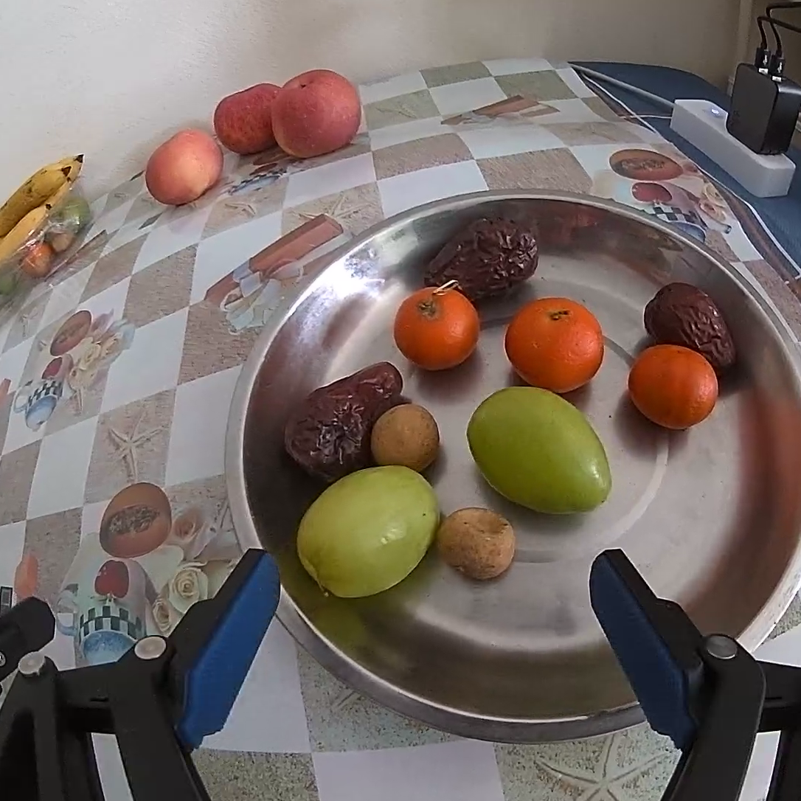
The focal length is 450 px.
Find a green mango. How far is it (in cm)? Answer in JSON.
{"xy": [538, 451], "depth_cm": 14.2}
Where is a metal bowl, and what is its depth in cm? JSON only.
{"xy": [714, 507], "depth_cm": 15.2}
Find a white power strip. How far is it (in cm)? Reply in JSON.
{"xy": [698, 122], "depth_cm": 25.7}
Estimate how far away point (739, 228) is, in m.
0.216
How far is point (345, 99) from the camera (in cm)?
28.2
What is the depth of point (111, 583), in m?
0.175
